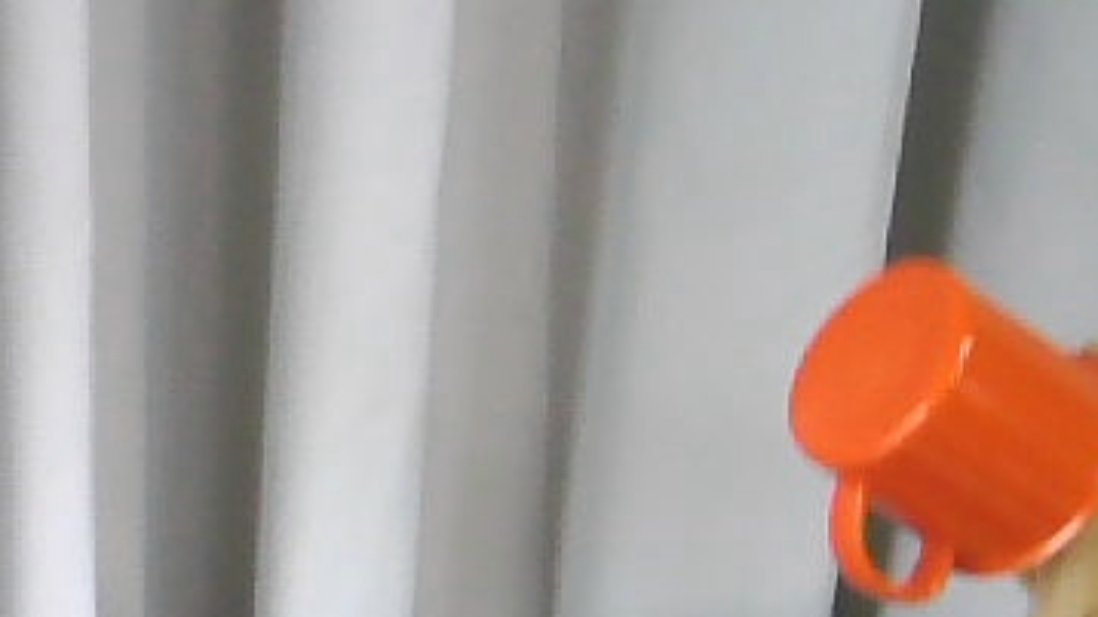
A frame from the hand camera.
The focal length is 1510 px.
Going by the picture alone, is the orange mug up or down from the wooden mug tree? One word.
up
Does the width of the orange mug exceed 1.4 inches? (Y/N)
Y
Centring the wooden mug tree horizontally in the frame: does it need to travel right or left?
left
